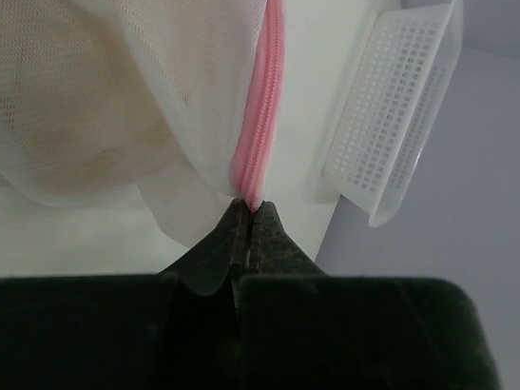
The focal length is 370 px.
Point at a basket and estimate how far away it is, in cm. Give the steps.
Pixel: (410, 59)
Edge pixels: (355, 203), (429, 7)
Size in the image = sqrt((429 - 355)**2 + (203 - 7)**2) = 210 px
True size ~ 29.1 cm
Depth = focal length * true size / size in the image = 370 * 29.1 / 210 = 51.3 cm
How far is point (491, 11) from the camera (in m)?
0.574
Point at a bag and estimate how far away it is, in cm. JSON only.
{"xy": [182, 24], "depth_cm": 16.6}
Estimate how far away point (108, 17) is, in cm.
16.2
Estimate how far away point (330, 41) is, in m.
0.453
